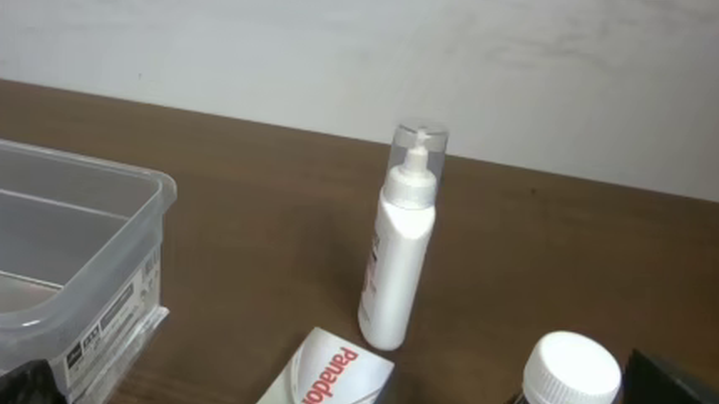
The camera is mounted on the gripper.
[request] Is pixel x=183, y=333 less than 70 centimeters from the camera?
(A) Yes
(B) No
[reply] (A) Yes
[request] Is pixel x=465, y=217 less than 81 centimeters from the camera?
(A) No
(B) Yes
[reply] (B) Yes
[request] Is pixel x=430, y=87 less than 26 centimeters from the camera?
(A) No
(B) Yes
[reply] (A) No
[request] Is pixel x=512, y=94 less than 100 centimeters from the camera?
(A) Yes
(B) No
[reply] (A) Yes
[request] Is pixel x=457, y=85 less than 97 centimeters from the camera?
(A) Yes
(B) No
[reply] (A) Yes
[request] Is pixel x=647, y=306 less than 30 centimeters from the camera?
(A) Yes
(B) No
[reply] (B) No
